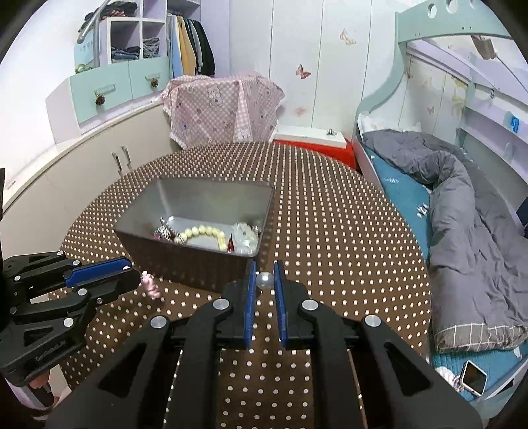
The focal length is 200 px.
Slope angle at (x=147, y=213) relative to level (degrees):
90
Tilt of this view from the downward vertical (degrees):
49
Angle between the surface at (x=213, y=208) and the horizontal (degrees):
89
